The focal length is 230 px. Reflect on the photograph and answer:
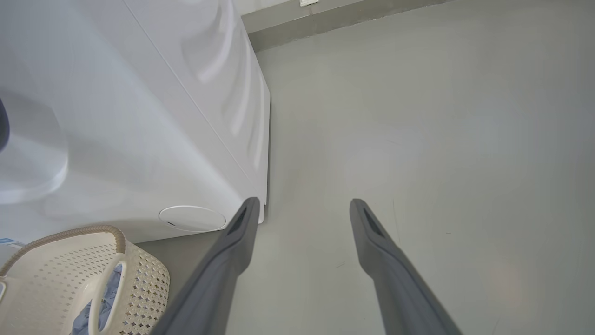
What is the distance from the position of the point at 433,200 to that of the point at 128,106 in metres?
0.43

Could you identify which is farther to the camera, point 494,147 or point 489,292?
point 494,147

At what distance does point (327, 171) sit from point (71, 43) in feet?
1.31

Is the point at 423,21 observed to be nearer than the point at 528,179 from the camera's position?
No

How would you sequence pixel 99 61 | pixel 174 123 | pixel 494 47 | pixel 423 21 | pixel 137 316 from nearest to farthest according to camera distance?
pixel 99 61 → pixel 174 123 → pixel 137 316 → pixel 494 47 → pixel 423 21

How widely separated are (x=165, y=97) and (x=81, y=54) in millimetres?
68

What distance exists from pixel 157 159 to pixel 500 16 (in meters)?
0.93

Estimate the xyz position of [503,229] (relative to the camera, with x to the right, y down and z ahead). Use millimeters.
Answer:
(297, 92, 322)

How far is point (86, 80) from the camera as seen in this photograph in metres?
0.18

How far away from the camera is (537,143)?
383mm

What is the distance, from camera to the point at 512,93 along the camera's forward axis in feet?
1.50

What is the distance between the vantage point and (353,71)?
64.6 cm

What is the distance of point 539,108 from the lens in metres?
0.42

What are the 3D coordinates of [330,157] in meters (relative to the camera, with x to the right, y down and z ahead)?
(0.069, -0.020, 0.490)

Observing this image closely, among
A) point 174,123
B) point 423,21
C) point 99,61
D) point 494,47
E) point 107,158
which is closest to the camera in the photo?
point 99,61

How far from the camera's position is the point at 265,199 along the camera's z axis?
440 millimetres

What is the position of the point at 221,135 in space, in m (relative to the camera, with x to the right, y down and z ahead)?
(-0.108, -0.044, 0.322)

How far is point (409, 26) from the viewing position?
2.321 feet

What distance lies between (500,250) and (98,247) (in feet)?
2.14

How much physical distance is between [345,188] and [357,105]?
23.5 centimetres

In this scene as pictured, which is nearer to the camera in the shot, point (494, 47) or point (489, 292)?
point (489, 292)

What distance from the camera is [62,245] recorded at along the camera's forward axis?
0.39 meters

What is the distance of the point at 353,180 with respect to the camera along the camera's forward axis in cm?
44.1
